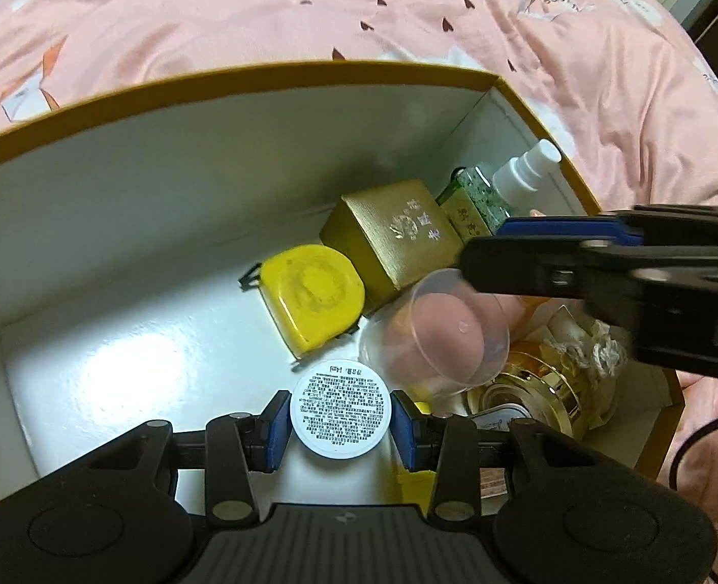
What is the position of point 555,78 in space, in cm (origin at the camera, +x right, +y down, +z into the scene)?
(18.9, -20.6, 28.4)

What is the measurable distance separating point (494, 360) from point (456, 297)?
0.036m

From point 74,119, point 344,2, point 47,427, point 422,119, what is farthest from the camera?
point 344,2

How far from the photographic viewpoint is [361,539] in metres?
0.053

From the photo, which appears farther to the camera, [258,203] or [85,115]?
[258,203]

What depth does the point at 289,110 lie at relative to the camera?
139 mm

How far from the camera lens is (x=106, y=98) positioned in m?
0.086

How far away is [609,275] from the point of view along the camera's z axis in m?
0.078

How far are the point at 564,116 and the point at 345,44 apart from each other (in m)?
0.211

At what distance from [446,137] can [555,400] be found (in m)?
0.165

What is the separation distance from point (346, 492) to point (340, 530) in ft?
0.440

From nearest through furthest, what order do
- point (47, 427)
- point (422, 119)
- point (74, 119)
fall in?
point (74, 119)
point (47, 427)
point (422, 119)

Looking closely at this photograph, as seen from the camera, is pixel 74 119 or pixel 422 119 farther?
pixel 422 119

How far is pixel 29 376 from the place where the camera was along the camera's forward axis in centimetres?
13.4

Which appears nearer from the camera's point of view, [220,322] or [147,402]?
[147,402]

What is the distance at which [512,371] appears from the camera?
0.179 m

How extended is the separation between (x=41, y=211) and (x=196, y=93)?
0.073 metres

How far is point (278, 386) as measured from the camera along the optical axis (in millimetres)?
183

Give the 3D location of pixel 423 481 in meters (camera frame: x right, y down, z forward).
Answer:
(0.031, 0.088, 0.160)

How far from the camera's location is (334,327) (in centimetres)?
18.8

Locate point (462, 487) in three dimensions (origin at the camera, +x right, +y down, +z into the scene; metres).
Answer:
(0.021, 0.039, 0.068)

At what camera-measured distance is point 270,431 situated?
0.345ft

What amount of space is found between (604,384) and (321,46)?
0.910ft
